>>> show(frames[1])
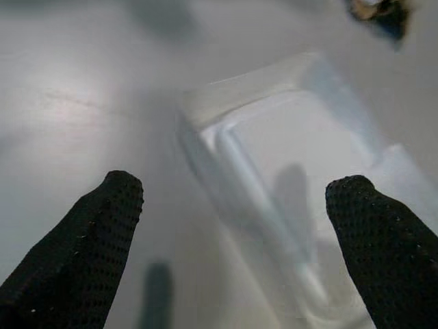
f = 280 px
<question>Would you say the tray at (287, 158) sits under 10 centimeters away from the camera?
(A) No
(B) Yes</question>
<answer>(A) No</answer>
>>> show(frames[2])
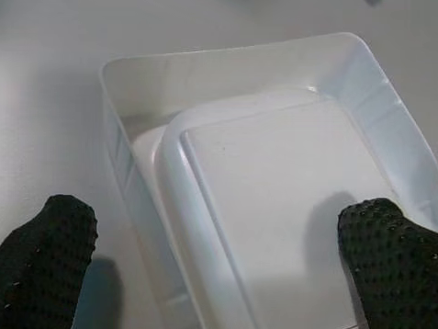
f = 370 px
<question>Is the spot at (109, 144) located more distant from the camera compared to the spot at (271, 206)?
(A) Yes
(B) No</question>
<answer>(A) Yes</answer>
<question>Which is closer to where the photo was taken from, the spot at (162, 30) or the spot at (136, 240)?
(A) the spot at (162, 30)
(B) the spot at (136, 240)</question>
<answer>(B) the spot at (136, 240)</answer>
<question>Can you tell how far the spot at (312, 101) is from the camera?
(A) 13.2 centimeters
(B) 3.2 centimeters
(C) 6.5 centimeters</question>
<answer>(A) 13.2 centimeters</answer>
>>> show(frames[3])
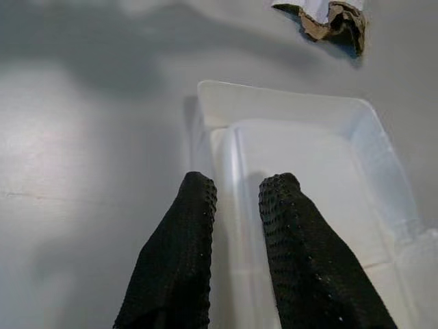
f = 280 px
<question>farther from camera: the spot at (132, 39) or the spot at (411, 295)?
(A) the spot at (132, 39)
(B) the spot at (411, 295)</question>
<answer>(A) the spot at (132, 39)</answer>
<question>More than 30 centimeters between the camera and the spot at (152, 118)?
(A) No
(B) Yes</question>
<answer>(A) No</answer>
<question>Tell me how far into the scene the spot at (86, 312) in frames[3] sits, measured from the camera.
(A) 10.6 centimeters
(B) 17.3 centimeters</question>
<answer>(A) 10.6 centimeters</answer>
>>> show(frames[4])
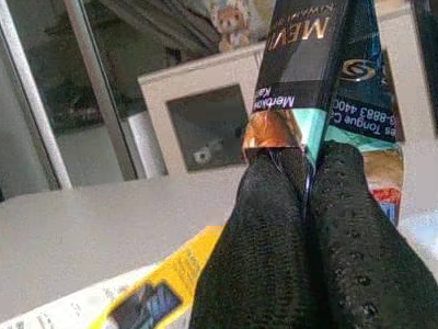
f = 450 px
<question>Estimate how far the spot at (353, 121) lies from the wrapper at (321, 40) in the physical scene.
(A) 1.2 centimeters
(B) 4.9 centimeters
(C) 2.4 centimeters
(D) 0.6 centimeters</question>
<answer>(C) 2.4 centimeters</answer>
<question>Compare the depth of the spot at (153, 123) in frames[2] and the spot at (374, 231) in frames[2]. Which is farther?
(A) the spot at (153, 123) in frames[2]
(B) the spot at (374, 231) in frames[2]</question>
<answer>(A) the spot at (153, 123) in frames[2]</answer>
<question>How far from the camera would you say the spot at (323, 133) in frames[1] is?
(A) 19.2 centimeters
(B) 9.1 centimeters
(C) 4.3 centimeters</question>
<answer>(A) 19.2 centimeters</answer>
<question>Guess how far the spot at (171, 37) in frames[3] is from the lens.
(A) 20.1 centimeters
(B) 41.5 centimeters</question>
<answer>(A) 20.1 centimeters</answer>
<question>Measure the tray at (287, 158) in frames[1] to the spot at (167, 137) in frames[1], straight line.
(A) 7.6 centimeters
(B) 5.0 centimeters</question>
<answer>(A) 7.6 centimeters</answer>
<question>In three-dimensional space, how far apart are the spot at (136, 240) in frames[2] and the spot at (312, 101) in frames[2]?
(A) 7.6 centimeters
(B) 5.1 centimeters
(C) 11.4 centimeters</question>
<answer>(A) 7.6 centimeters</answer>
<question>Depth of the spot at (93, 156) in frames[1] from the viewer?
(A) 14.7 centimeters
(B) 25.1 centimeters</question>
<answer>(A) 14.7 centimeters</answer>
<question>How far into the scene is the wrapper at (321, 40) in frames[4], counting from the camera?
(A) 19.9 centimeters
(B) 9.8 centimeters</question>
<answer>(B) 9.8 centimeters</answer>
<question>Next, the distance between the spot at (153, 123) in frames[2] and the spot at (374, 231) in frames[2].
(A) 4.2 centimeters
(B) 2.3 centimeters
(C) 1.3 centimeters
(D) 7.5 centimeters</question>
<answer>(D) 7.5 centimeters</answer>
